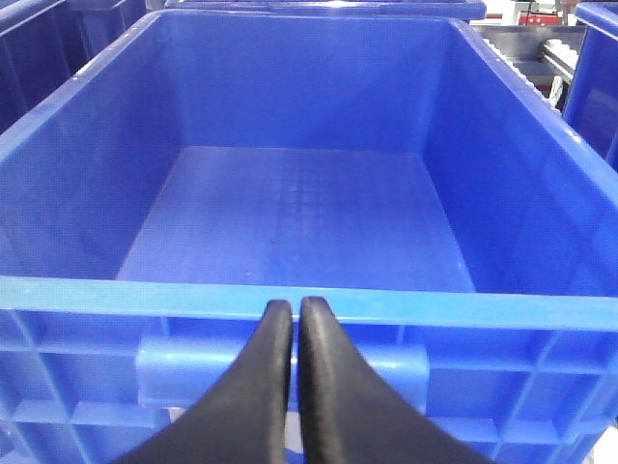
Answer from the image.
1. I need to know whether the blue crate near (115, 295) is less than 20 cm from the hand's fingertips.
Yes.
